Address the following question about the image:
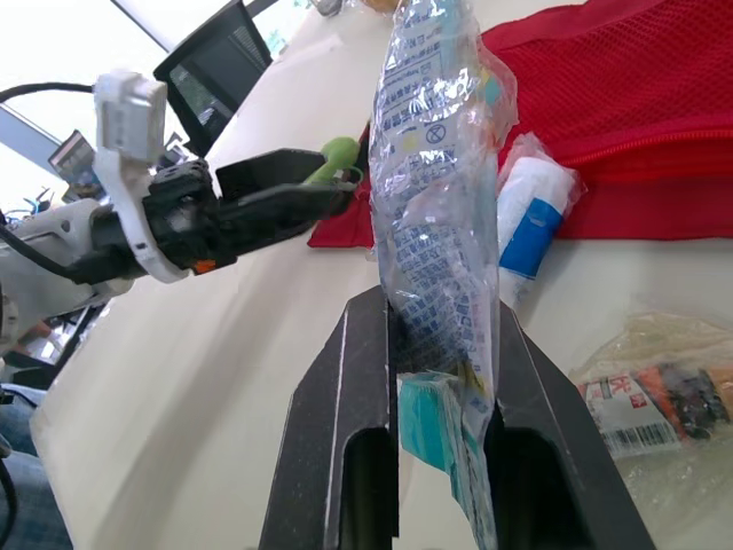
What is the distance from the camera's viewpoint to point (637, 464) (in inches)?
5.89

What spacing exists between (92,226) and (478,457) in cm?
26.6

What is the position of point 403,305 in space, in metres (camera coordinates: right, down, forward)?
(0.006, 0.005, 0.078)

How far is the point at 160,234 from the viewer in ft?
0.81

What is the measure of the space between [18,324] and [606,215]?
0.32 metres

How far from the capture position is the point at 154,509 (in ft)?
1.00

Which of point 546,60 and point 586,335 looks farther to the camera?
point 546,60

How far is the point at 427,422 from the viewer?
0.259 feet

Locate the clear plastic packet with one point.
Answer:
[441, 172]

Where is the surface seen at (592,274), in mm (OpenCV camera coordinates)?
(98, 0, 195)

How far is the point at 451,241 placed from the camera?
7.0 cm

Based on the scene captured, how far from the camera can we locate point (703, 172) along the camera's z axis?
0.18m

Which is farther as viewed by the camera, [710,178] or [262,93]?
[262,93]

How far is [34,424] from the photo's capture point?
53.3cm

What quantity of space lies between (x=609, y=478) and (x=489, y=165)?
4.8 cm

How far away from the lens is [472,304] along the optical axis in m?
0.07

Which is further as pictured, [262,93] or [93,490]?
[262,93]

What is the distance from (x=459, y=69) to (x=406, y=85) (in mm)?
10
